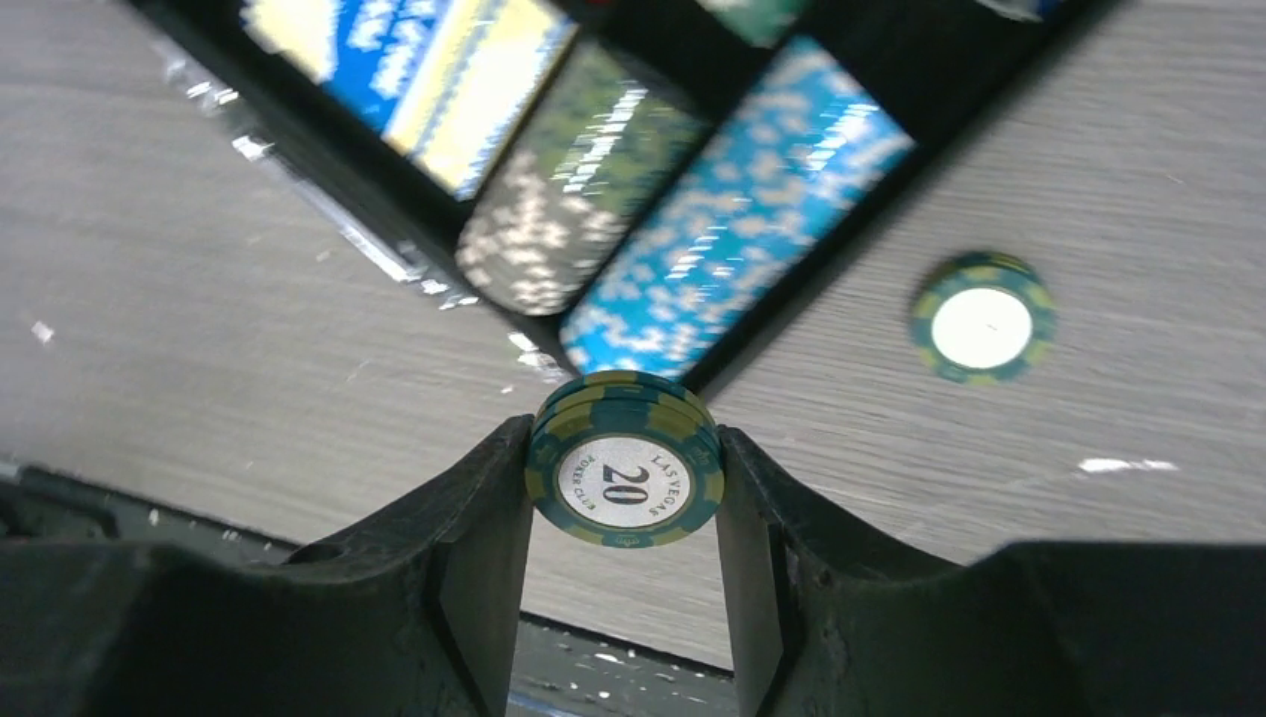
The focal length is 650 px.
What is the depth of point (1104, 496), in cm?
22.3
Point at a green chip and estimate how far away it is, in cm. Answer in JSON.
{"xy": [983, 321], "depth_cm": 20.0}
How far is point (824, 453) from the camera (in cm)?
24.5
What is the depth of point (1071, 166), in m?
0.184
